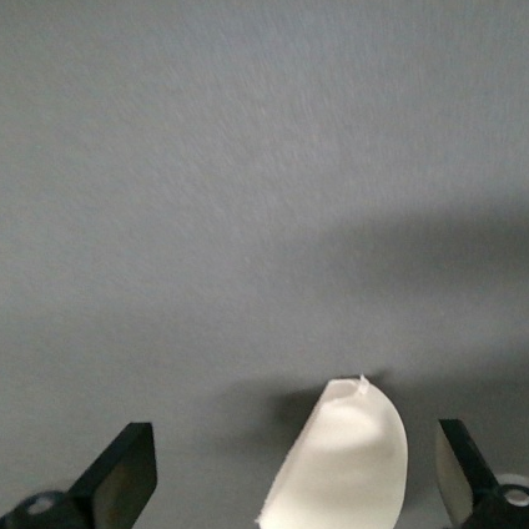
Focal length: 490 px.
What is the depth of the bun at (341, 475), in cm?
16.9
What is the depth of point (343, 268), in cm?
17.6
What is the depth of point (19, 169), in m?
0.19
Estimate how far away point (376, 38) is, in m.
0.16
